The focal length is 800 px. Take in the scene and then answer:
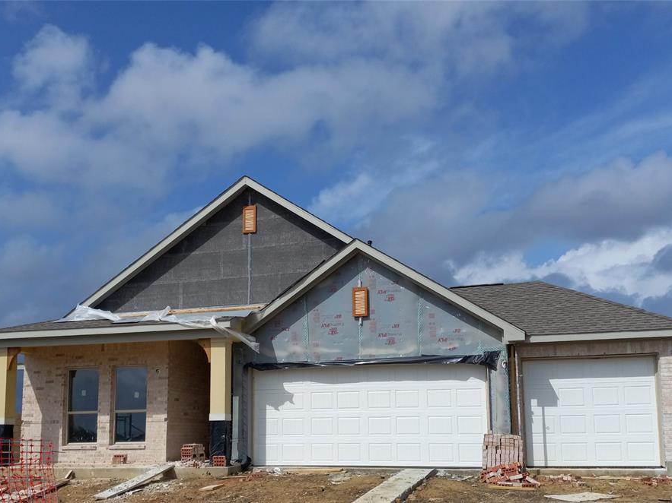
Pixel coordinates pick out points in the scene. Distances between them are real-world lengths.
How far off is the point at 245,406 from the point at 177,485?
2535mm

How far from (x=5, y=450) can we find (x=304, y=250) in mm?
8511

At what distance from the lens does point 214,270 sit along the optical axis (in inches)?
821

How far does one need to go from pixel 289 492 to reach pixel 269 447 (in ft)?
11.6

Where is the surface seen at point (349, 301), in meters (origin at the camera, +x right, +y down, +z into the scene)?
(0.31, 1.11, 17.89)

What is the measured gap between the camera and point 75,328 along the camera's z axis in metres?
18.4

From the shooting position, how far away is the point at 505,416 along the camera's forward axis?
53.9 feet

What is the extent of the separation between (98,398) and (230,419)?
366 centimetres

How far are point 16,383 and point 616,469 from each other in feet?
45.4

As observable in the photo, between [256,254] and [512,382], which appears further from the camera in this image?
[256,254]

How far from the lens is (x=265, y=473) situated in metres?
17.2

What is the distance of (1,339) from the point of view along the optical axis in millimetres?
18885

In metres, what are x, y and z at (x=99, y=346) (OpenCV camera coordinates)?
(-5.73, 2.29, 19.41)

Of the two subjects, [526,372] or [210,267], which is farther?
[210,267]

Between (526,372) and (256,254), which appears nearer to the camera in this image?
(526,372)

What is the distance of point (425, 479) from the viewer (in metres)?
15.2

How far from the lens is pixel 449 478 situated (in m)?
16.0

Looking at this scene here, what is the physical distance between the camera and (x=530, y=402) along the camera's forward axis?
55.8 ft

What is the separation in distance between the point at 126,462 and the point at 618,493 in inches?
426

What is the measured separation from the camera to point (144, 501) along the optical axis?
48.5 feet

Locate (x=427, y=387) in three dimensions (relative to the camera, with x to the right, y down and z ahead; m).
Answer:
(1.97, 2.94, 17.26)
